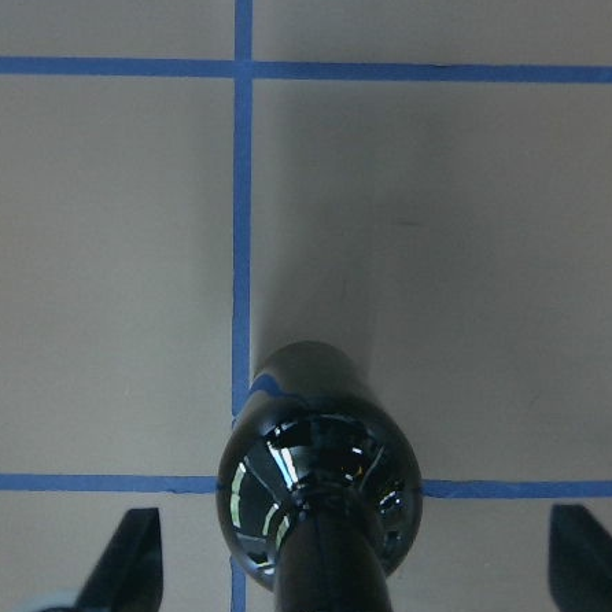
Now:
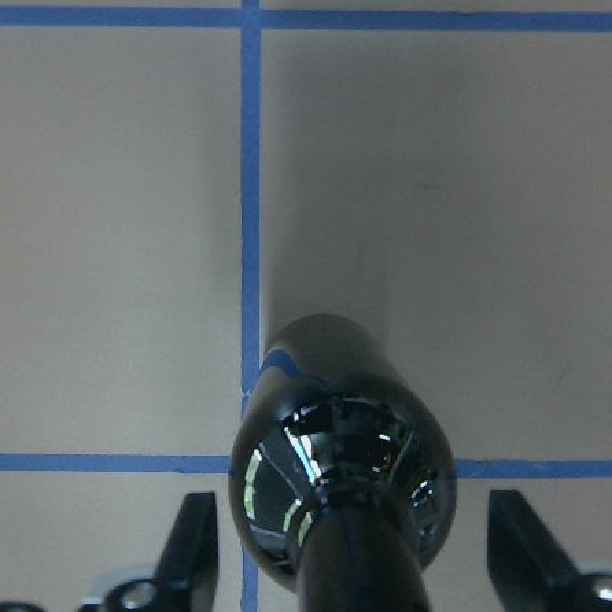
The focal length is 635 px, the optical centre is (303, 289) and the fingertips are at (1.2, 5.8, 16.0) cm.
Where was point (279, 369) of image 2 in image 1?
[264, 391]
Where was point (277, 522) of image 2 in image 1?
[259, 526]
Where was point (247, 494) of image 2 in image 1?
[233, 504]
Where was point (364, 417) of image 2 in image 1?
[339, 433]
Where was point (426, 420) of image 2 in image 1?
[395, 437]
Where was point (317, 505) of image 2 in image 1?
[293, 508]
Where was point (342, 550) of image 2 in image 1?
[314, 550]
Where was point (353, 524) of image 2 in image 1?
[325, 528]
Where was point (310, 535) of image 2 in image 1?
[287, 538]
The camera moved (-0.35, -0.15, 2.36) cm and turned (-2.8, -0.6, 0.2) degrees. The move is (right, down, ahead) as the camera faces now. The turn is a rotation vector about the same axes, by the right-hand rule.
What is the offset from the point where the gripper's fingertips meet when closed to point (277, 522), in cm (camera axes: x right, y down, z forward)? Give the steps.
In image 1: (259, 526)
Lens distortion: small
Without the rotation = (259, 526) rotated by (2.8, 0.6, -0.2) degrees = (267, 491)
Shift in y = 491 - 522 = -31 px
Pixels from centre = 491 - 289 = 202 px
Depth = (focal length * move down - pixels from centre * move ahead) / shift = (635 * (-0.15) - 202 * 2.36) / (-31) = (-95.25 - 476.72) / (-31) = -571.97 / (-31) = 18.5 cm
Right of the camera = (x - centre x) * depth / focal length = (277 - 303) * 18.5 / 635 = -0.8 cm
Down from the camera = (y - centre y) * depth / focal length = (522 - 289) * 18.5 / 635 = 6.8 cm
Offset = (right, down, depth) - fingertips = (-0.8, 6.8, 18.5) - (1.2, 5.8, 16.0) = (-2.0, 1.0, 2.5) cm
Between the fingers? no
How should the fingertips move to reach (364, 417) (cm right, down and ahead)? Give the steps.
In image 1: (339, 433)
Lens distortion: small
Without the rotation = (339, 433) rotated by (2.8, 0.6, -0.2) degrees = (346, 401)
Shift in x = 346 - 364 = -18 px
Pixels from centre = 346 - 303 = 43 px
Depth = (focal length * move right - pixels from centre * move ahead) / shift = (635 * (-0.35) - 43 * 2.36) / (-18) = (-222.25 - 101.48) / (-18) = -323.73 / (-18) = 18.0 cm
Right of the camera = (x - centre x) * depth / focal length = (364 - 303) * 18.0 / 635 = 1.7 cm
Down from the camera = (y - centre y) * depth / focal length = (417 - 289) * 18.0 / 635 = 3.6 cm
Offset = (right, down, depth) - fingertips = (1.7, 3.6, 18.0) - (1.2, 5.8, 16.0) = (0.5, -2.2, 2.0) cm
Between the fingers? no
